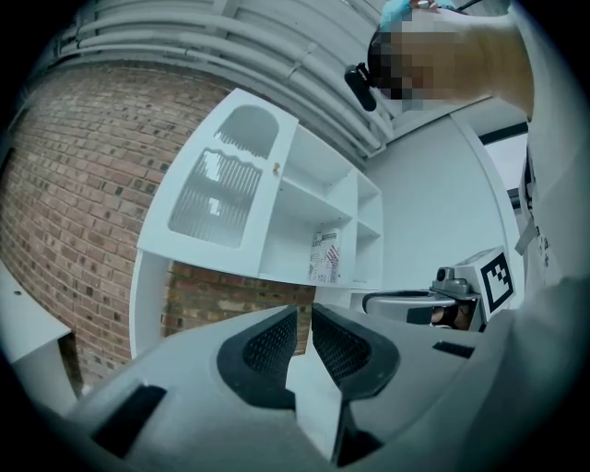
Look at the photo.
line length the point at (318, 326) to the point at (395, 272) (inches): 44.1
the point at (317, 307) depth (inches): 3.9
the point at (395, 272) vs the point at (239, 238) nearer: point at (239, 238)
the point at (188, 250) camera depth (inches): 10.3
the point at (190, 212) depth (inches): 11.1
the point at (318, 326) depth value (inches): 3.7
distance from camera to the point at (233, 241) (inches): 12.8
